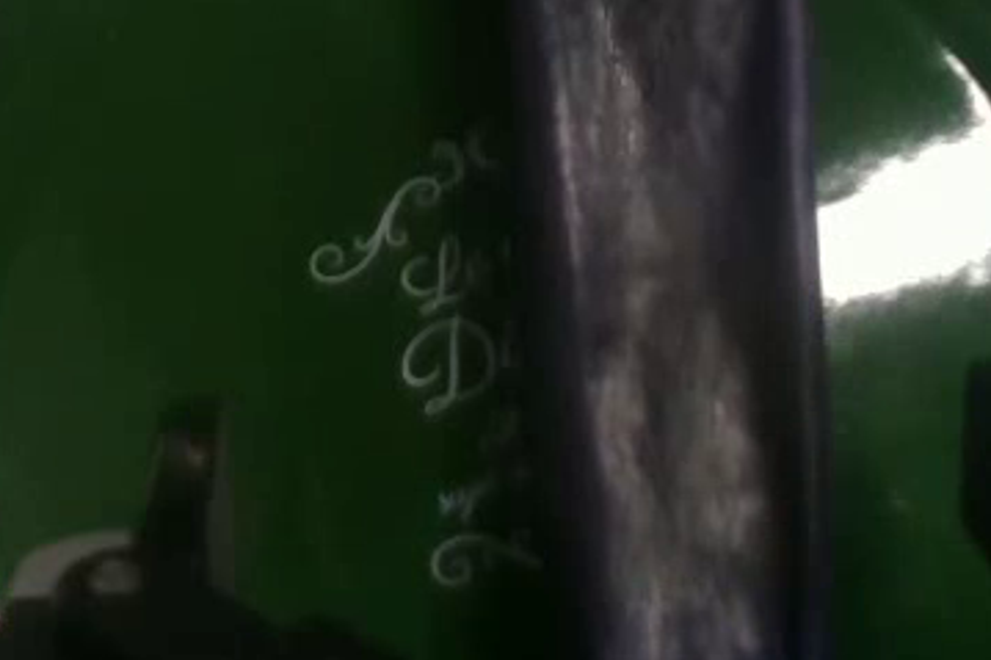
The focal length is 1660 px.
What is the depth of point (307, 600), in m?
0.227
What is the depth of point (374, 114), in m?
0.243
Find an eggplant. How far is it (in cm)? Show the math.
Pixel: (661, 200)
Edge pixels: (517, 196), (810, 180)
Size in pixels = √((810 − 517)² + (196 − 180)²) = 293 px
Actual size ≈ 3.5 cm
Distance from the camera = focal length × actual size / size in pixels = 1660 × 3.5 / 293 = 19.8 cm
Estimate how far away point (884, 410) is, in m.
0.226
